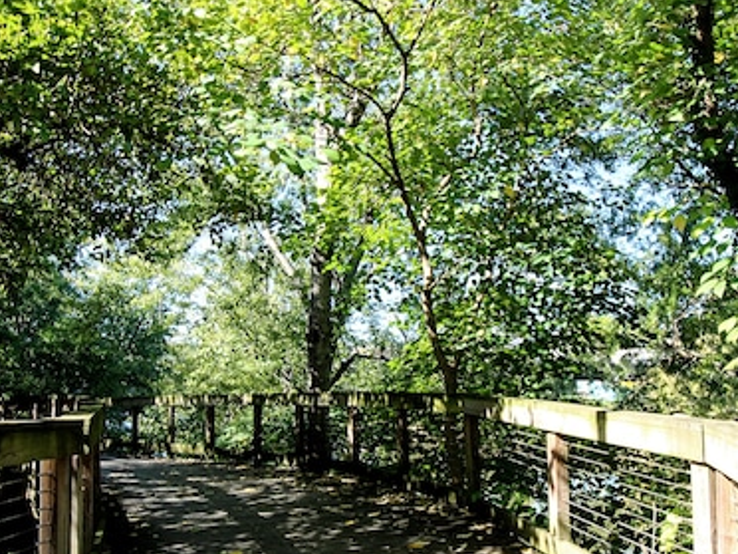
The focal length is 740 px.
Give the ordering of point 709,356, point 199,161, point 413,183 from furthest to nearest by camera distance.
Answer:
point 709,356, point 199,161, point 413,183

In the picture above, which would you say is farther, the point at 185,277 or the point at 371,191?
the point at 185,277

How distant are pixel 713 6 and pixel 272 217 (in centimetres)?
808

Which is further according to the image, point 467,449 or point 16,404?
point 16,404

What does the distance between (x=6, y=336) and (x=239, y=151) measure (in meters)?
15.2

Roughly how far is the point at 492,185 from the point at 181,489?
5695 mm

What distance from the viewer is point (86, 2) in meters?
6.97

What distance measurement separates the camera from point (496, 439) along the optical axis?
6733mm

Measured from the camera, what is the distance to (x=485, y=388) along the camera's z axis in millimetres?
7475

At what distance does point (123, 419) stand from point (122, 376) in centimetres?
297

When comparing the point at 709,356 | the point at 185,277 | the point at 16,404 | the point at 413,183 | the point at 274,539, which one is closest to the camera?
the point at 274,539

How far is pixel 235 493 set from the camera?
8717 millimetres

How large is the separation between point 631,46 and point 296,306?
17.3 metres

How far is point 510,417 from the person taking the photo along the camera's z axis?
5165 mm

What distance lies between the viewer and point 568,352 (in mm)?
7166

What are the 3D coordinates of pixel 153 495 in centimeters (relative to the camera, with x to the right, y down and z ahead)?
(-254, 260, 895)

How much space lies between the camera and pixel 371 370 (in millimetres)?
25361

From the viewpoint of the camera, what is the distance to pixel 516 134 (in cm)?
709

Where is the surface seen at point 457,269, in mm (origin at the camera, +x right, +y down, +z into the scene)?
(852, -72, 7023)

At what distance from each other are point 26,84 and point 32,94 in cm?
30

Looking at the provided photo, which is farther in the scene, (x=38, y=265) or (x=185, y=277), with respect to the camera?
(x=185, y=277)

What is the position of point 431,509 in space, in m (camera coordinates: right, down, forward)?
(0.58, 2.13, 6.66)

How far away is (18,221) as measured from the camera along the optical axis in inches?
403
